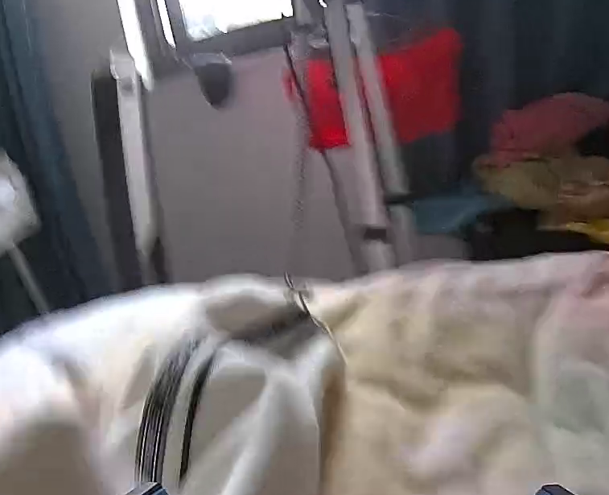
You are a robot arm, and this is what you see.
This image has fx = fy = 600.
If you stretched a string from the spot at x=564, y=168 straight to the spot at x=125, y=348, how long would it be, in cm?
roughly 91.5 centimeters

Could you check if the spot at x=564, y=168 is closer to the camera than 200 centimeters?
yep

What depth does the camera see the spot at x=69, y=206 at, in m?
roughly 1.653 meters

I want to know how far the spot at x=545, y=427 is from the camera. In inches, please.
roughly 12.3 inches

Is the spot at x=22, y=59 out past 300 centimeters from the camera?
nope

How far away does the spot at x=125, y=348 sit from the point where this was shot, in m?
roughly 0.460 meters

